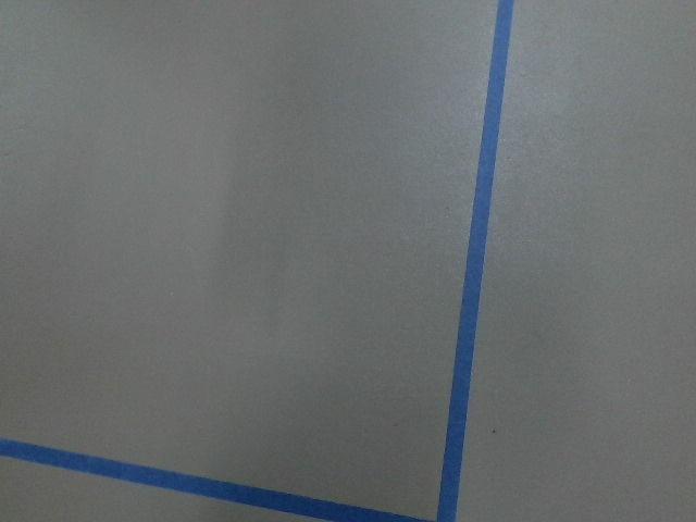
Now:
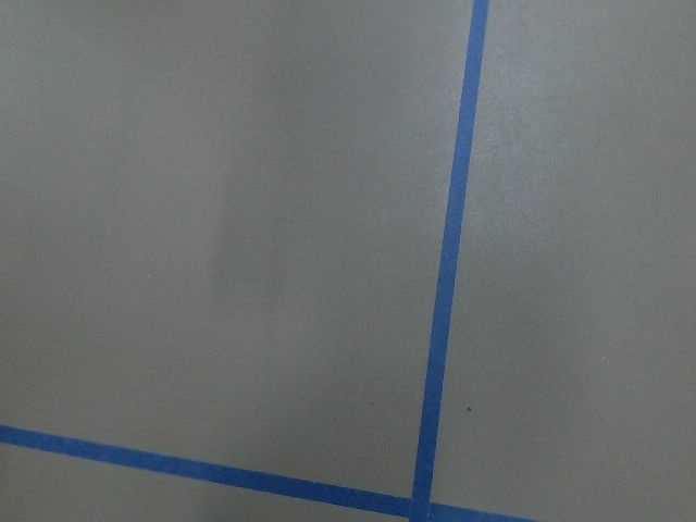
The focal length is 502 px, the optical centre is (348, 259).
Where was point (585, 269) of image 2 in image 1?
[610, 290]
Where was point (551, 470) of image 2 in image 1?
[577, 493]
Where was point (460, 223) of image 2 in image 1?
[484, 243]
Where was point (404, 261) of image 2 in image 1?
[427, 281]
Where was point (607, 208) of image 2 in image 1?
[632, 228]
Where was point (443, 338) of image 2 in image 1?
[467, 359]
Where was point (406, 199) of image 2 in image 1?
[429, 218]
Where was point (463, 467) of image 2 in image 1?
[488, 489]
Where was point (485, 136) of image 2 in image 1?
[508, 155]
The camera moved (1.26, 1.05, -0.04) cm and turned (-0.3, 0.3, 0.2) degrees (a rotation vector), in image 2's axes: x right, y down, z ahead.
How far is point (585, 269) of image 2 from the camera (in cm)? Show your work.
In image 1: (610, 290)
Lens distortion: small
With the camera's turn undone = (610, 290) rotated by (0.3, -0.3, -0.2) degrees = (607, 286)
Disparity in x = 607 - 585 = 22 px
Pixels from centre = 607 - 348 = 259 px
Depth = (focal length * move right - pixels from centre * move ahead) / disparity = (502 * 1.26 - 259 * (-0.04)) / 22 = (632.52 - (-10.36)) / 22 = 642.88 / 22 = 29.2 cm
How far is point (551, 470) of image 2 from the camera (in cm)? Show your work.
In image 1: (577, 493)
Lens distortion: small
With the camera's turn undone = (577, 493) rotated by (0.3, -0.3, -0.2) degrees = (574, 488)
Disparity in x = 574 - 551 = 23 px
Pixels from centre = 574 - 348 = 226 px
Depth = (focal length * move right - pixels from centre * move ahead) / disparity = (502 * 1.26 - 226 * (-0.04)) / 23 = (632.52 - (-9.04)) / 23 = 641.56 / 23 = 27.9 cm
